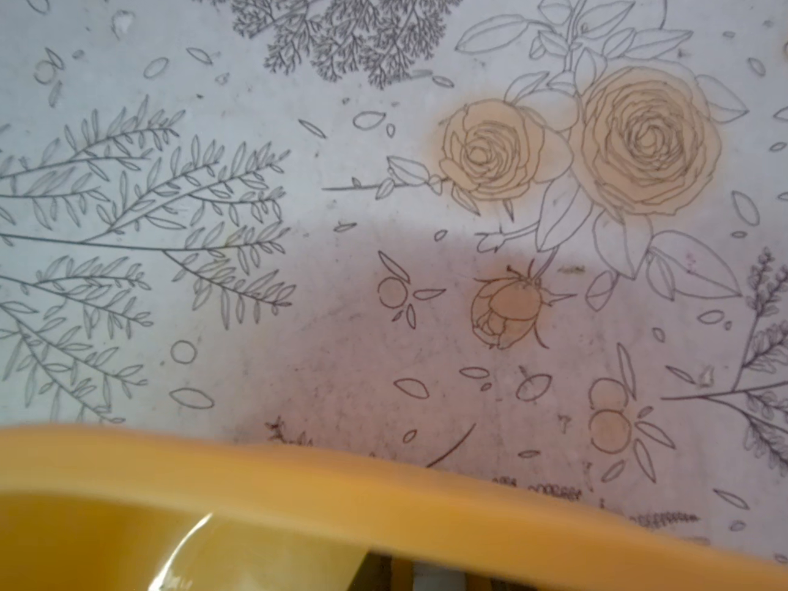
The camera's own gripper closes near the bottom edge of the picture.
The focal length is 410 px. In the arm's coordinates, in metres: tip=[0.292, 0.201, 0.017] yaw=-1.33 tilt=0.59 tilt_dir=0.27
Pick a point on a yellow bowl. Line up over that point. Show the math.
Yellow bowl: pixel (71, 554)
Where the gripper would land: (437, 568)
Gap right in the image ≈ -0.068 m
Gap up in the image ≈ 0.009 m
Image right, in the arm's axes = (cos(yaw), sin(yaw)) = (cos(-1.33), sin(-1.33)) = (0.238, -0.971)
Image up, in the arm's axes = (-sin(yaw), cos(yaw)) = (0.971, 0.238)
Move = gap right · image right + gap up · image up = -0.068 · (0.238, -0.971) + 0.009 · (0.971, 0.238) = (-0.007, 0.068) m
Goal = tip + move = (0.292, 0.201) + (-0.007, 0.068) = (0.285, 0.269) m
Length of the move = √((-0.007)² + 0.068²) = 0.068 m
Lined up to begin with (within 0.02 m)? 0.068 ≥ 0.02, so no
